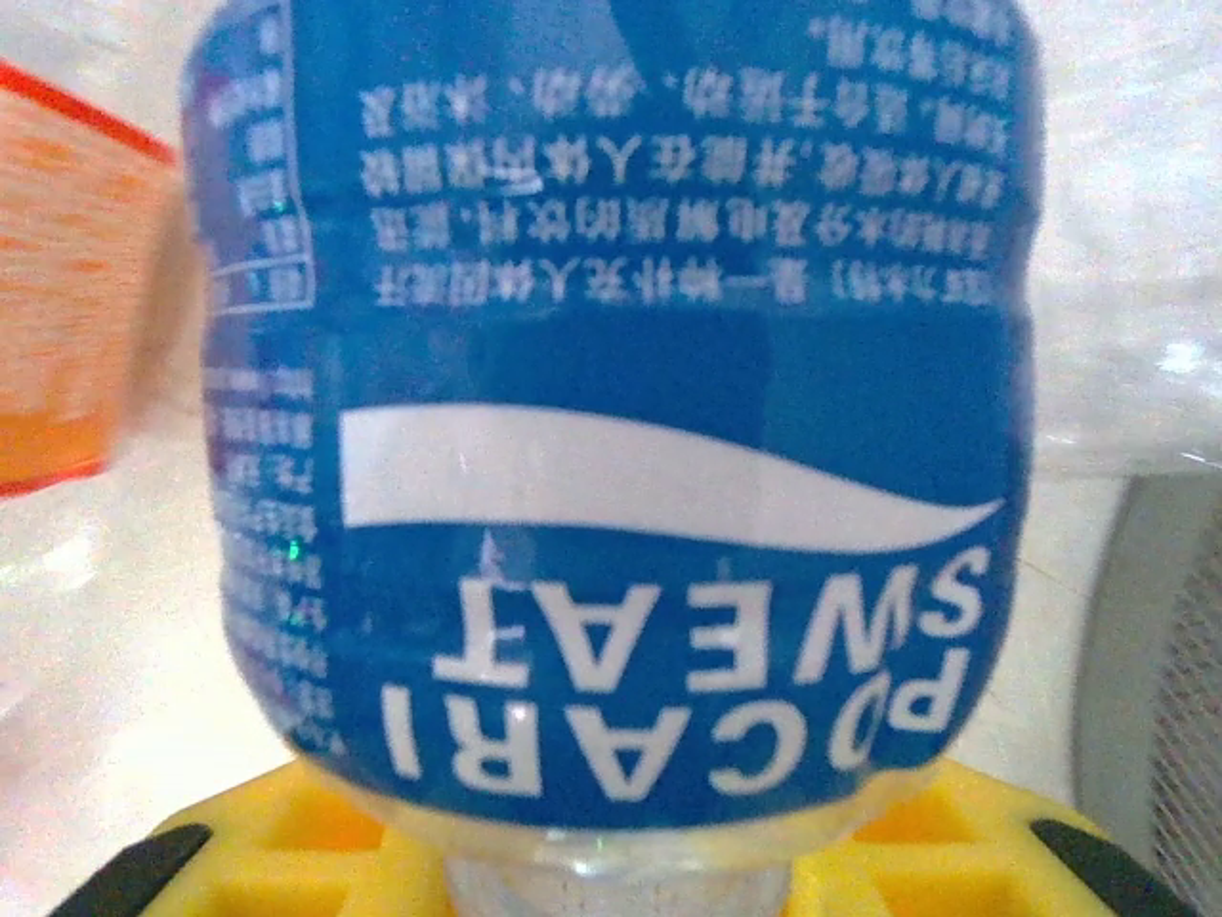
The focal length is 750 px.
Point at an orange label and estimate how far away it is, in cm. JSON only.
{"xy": [83, 176], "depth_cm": 7.3}
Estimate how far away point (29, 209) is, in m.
0.069
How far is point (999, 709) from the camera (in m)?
0.138
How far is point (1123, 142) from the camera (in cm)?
13.1
